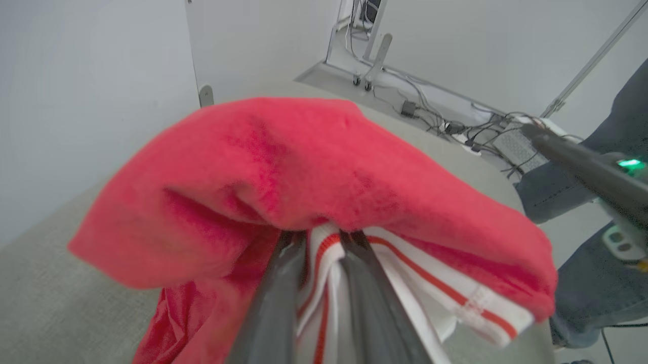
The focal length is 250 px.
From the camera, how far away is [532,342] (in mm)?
232

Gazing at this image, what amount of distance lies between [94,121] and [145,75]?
0.089m

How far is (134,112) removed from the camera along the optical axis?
1.146 ft

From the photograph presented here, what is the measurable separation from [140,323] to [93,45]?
303mm

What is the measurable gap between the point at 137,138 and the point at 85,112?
0.269 feet

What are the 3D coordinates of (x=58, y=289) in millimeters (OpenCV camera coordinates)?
(-196, 85, 173)

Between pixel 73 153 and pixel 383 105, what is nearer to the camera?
pixel 73 153

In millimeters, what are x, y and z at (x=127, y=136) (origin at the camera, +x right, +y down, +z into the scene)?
(-285, -58, 355)

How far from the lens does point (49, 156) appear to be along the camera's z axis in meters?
0.277

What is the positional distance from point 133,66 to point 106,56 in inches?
1.37

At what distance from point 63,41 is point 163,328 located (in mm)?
305

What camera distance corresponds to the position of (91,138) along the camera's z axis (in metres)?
0.313

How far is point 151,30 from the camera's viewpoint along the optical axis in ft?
1.045

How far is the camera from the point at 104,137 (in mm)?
327

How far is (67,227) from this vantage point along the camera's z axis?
208 millimetres

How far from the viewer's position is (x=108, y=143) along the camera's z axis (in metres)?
0.336

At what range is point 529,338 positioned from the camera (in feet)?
0.765

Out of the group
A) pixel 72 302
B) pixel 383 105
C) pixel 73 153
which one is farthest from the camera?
pixel 383 105

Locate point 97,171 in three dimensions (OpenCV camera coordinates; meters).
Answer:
(-0.315, -0.007, 0.337)

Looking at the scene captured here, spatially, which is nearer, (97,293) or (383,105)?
(97,293)

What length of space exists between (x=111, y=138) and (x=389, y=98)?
1.236m

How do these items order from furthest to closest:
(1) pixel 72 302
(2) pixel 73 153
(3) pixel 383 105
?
(3) pixel 383 105 → (2) pixel 73 153 → (1) pixel 72 302

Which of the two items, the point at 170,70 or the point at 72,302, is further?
the point at 170,70
